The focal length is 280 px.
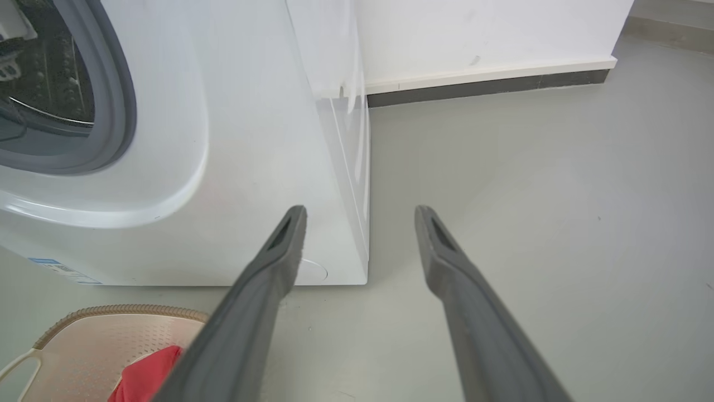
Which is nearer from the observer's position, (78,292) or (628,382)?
(628,382)

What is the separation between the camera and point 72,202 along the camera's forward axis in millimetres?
352

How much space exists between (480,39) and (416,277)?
62.6cm

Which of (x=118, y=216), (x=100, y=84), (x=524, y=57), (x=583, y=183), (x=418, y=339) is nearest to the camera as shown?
(x=100, y=84)

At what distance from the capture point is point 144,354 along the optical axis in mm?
452

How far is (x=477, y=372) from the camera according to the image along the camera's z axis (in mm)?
61

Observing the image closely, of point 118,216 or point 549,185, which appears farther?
point 549,185

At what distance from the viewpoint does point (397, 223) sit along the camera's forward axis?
0.577 meters

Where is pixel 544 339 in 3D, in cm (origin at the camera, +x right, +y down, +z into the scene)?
(28.0, 21.0, 39.6)

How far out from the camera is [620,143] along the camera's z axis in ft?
2.019

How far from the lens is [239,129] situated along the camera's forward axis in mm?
227

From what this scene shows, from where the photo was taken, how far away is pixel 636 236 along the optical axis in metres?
0.472

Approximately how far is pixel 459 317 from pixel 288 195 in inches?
9.53

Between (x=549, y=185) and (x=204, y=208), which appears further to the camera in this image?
(x=549, y=185)

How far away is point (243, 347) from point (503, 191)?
0.627 m

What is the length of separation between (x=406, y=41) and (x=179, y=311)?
0.764 meters

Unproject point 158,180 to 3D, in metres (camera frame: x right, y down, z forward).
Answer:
(-0.227, -0.020, 0.314)

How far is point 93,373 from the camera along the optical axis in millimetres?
400

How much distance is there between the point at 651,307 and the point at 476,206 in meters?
0.307

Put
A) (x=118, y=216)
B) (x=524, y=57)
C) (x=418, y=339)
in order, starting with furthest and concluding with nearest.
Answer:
(x=524, y=57), (x=418, y=339), (x=118, y=216)

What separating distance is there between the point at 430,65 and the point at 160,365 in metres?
0.876

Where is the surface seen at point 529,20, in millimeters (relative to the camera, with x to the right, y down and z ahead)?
(429, -435, 659)

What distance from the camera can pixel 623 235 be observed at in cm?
47.7
